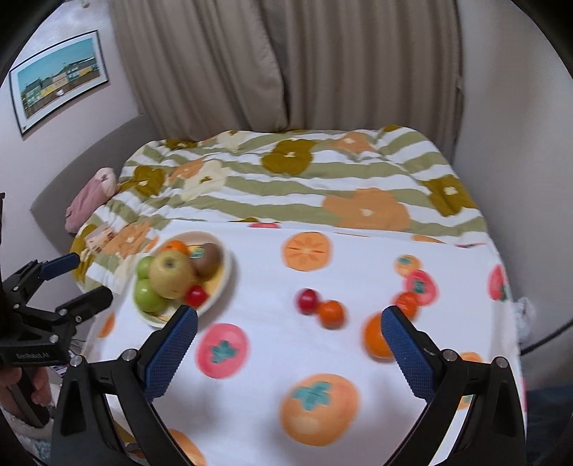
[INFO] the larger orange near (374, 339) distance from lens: 21.2 cm
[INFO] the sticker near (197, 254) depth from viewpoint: 33.0 cm
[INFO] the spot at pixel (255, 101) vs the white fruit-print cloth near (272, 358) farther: the spot at pixel (255, 101)
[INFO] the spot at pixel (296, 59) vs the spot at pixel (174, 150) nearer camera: the spot at pixel (296, 59)
